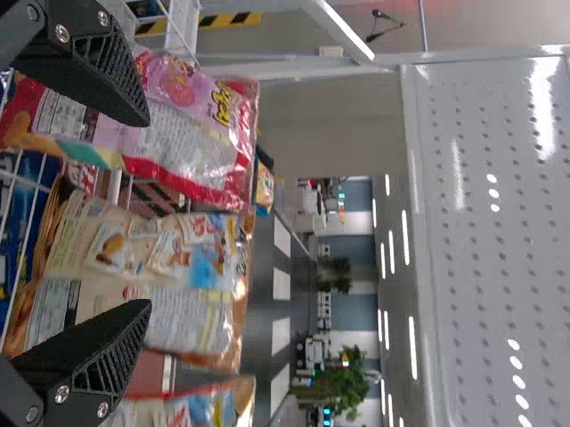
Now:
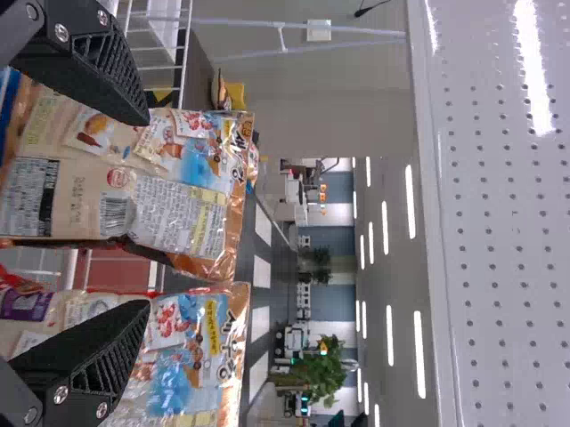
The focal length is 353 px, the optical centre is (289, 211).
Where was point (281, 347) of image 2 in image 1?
[303, 359]
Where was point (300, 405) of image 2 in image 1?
[322, 418]
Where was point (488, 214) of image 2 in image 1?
[479, 308]
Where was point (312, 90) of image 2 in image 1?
[325, 116]
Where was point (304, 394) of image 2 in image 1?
[326, 407]
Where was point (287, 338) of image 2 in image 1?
[308, 349]
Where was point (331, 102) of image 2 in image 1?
[345, 127]
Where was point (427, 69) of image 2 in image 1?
[419, 162]
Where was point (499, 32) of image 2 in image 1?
[489, 122]
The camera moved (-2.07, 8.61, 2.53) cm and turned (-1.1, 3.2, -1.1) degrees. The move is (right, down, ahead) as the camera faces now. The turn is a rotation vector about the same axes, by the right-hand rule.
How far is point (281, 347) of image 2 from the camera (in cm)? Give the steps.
Same point in image 1: (303, 359)
Lens distortion: small
Corrected for the turn = (303, 359) rotated by (1.1, -3.2, 1.1) degrees = (280, 351)
Disparity in y = 351 - 347 = 4 px, too small to triangulate
Estimated depth ~ 736.9 cm
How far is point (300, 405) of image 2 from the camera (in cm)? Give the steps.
Same point in image 1: (322, 418)
Lens distortion: small
Corrected for the turn = (322, 418) rotated by (1.1, -3.2, 1.1) degrees = (298, 409)
Disparity in y = 409 - 405 = 4 px, too small to triangulate
Estimated depth ~ 686.2 cm
